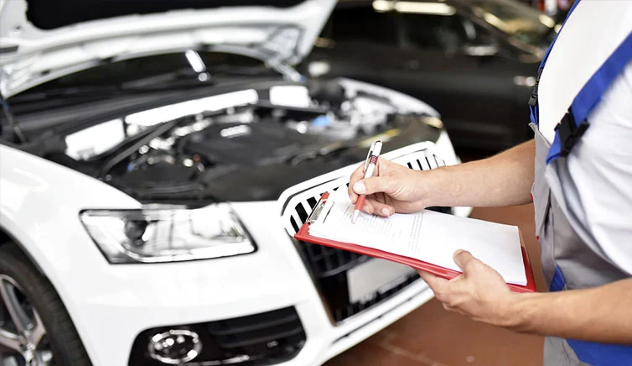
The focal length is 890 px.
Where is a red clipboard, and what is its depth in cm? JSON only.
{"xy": [403, 258], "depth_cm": 126.3}
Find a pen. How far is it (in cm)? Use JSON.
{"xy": [368, 174], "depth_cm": 135.2}
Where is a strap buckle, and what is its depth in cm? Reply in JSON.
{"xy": [570, 132], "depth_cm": 117.1}
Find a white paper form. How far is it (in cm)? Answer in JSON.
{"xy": [425, 236], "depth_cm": 133.3}
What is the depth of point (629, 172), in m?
1.142
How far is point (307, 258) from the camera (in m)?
1.848
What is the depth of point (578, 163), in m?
1.176
